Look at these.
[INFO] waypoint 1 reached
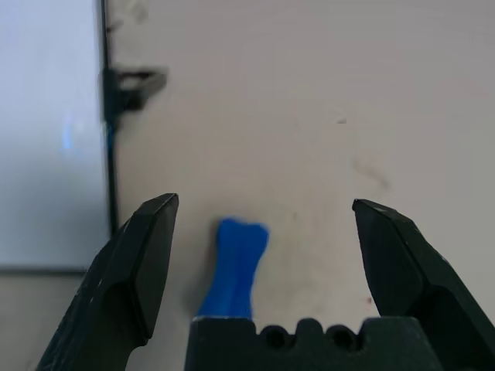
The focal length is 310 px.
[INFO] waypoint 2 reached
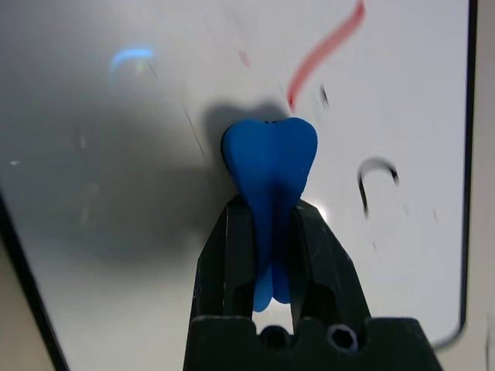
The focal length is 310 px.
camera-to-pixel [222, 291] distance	7.7 cm
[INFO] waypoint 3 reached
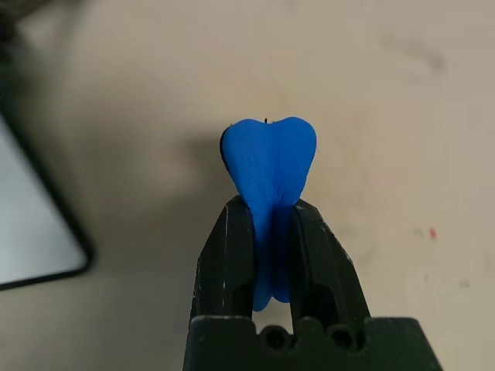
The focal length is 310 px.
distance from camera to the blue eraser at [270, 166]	11.0 cm
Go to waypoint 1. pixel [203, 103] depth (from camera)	20.3 cm
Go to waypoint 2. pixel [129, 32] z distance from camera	10.7 cm
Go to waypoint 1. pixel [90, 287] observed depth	7.1 cm
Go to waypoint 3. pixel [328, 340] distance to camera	6.1 cm
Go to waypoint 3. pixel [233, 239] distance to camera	9.4 cm
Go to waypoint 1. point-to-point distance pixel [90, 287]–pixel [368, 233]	8.9 cm
